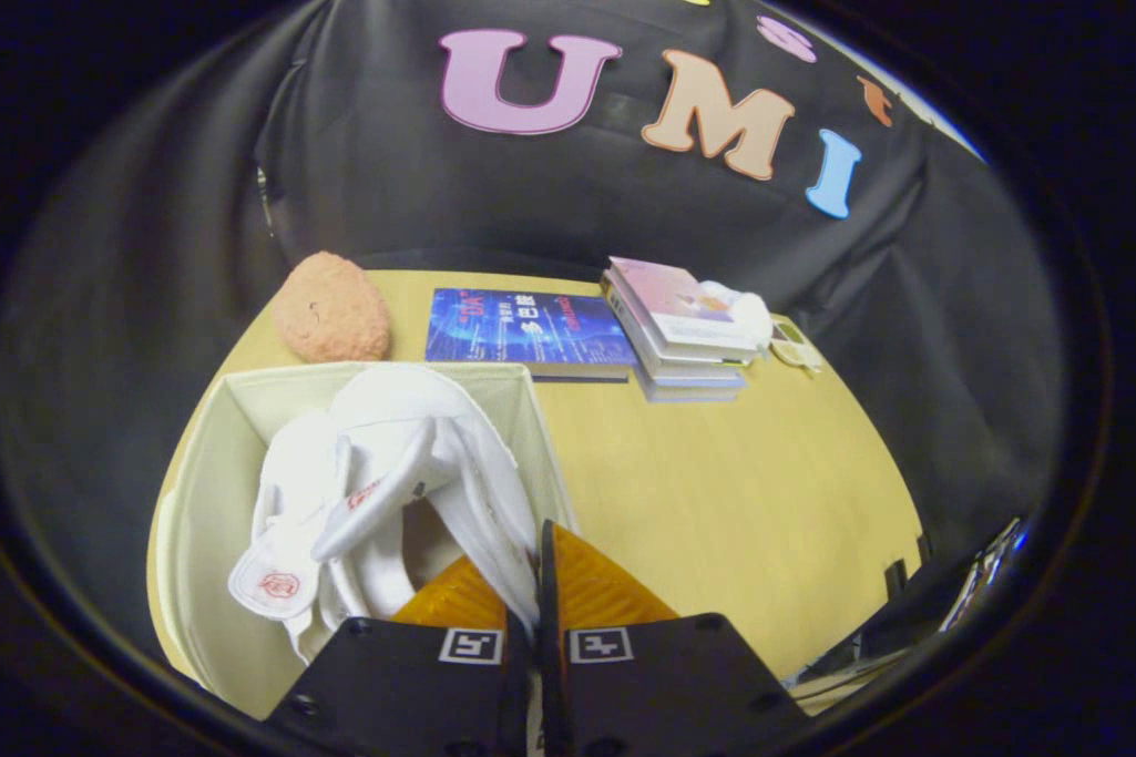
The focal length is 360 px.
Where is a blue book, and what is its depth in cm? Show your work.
Location: (554, 333)
Edges: (429, 328), (626, 340)
Size in pixels = sqrt((626 - 429)^2 + (340 - 328)^2) = 197 px
True size: about 25.5 cm
Distance = focal length * true size / size in pixels = 360 * 25.5 / 197 = 46.6 cm
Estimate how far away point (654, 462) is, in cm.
38.0
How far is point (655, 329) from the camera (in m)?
0.425
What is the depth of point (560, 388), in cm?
43.4
